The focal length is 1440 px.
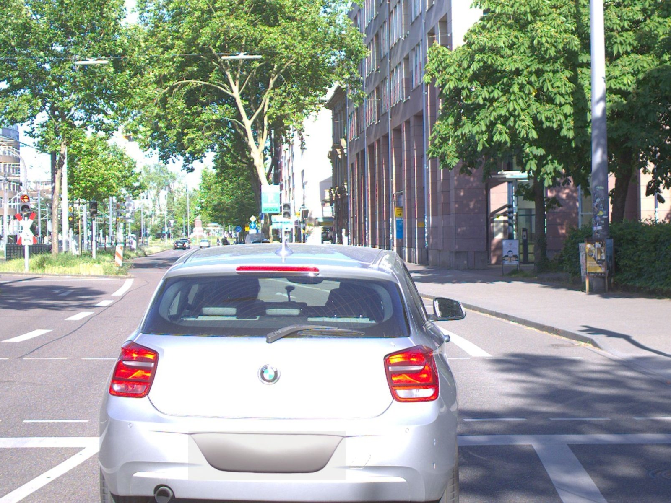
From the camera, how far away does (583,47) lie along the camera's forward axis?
3461 centimetres

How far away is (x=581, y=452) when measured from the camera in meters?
10.0

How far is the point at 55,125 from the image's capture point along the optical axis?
63.4 metres

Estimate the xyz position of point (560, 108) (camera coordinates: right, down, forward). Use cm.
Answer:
(554, -349, 3528)

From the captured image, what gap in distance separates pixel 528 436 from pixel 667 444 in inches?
40.2

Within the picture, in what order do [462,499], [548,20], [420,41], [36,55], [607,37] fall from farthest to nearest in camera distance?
1. [420,41]
2. [36,55]
3. [548,20]
4. [607,37]
5. [462,499]

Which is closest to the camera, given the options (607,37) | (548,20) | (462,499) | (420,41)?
(462,499)

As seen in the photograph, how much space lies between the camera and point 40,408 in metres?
12.3

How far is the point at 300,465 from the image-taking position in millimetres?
6377

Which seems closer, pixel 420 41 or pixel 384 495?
pixel 384 495

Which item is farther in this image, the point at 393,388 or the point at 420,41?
the point at 420,41

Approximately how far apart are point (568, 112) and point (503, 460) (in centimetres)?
2648

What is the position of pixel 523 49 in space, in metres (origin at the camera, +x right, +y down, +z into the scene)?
(4.67, -5.01, 35.71)

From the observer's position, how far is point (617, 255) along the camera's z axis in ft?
109

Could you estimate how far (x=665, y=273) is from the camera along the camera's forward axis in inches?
1242

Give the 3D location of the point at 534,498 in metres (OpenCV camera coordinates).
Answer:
(1.12, 1.39, 8.12)

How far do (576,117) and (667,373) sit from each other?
66.3 feet

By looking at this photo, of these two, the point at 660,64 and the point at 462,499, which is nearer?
the point at 462,499

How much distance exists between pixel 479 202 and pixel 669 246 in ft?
87.0

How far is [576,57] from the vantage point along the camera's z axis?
3521 centimetres

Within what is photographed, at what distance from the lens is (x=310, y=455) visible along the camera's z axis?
6.43m

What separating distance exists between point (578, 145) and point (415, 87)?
135 feet

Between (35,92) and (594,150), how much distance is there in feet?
91.6
